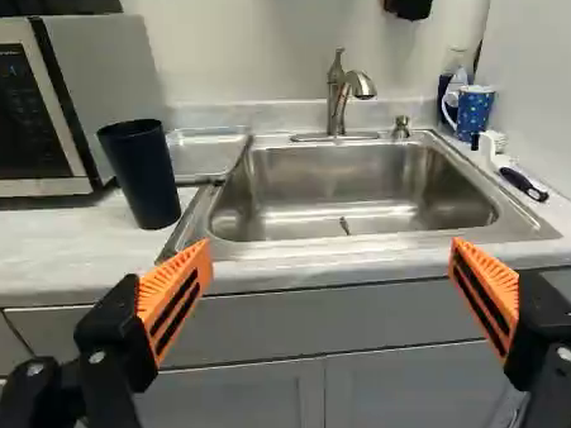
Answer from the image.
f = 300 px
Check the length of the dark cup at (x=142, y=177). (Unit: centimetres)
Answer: around 18.7 centimeters
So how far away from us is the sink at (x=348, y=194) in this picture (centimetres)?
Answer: around 90.3 centimeters
